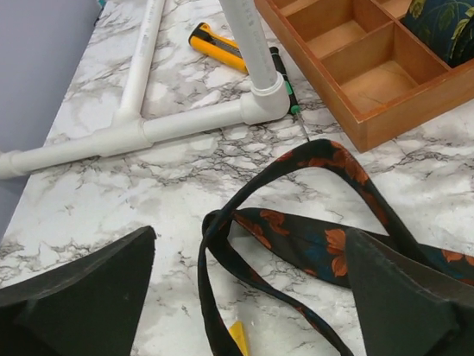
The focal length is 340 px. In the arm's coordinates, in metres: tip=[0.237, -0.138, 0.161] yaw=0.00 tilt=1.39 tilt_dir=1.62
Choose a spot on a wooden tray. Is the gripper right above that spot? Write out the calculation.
Wooden tray: pixel (381, 81)
Going straight down, the gripper lands at: (302, 303)
Error right in the image: about 0.096 m
Error up in the image: about 0.217 m
Image right, in the arm's axes = (cos(yaw), sin(yaw)) = (cos(0.00), sin(0.00)) = (1.000, 0.000)
Image up, in the arm's axes = (-sin(yaw), cos(yaw)) = (0.000, 1.000)
Move = error right * image right + error up * image up = 0.096 * (1.000, 0.000) + 0.217 * (0.000, 1.000) = (0.096, 0.217) m
Target = tip + move = (0.237, -0.138) + (0.096, 0.217) = (0.333, 0.079) m
Distance to move = sqrt(0.096^2 + 0.217^2) = 0.237 m
Lined up (within 0.02 m)? 0.237 >= 0.02, so no
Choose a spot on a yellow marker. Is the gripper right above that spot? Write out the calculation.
Yellow marker: pixel (205, 41)
Going straight down, the gripper lands at: (302, 303)
Error right in the image: about -0.107 m
Error up in the image: about 0.335 m
Image right, in the arm's axes = (cos(yaw), sin(yaw)) = (cos(0.00), sin(0.00)) = (1.000, 0.000)
Image up, in the arm's axes = (-sin(yaw), cos(yaw)) = (0.000, 1.000)
Move = error right * image right + error up * image up = -0.107 * (1.000, 0.000) + 0.335 * (0.000, 1.000) = (-0.107, 0.335) m
Target = tip + move = (0.237, -0.138) + (-0.107, 0.335) = (0.130, 0.197) m
Distance to move = sqrt((-0.107)^2 + 0.335^2) = 0.352 m
Lined up (within 0.02 m)? 0.352 >= 0.02, so no
